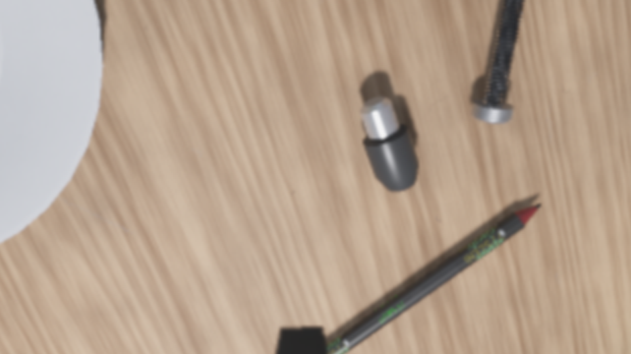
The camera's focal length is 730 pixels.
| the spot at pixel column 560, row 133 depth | 30.0 cm |
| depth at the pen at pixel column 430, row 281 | 31.0 cm |
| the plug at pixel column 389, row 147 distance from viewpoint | 27.5 cm |
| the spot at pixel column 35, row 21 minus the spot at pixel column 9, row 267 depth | -4.4 cm |
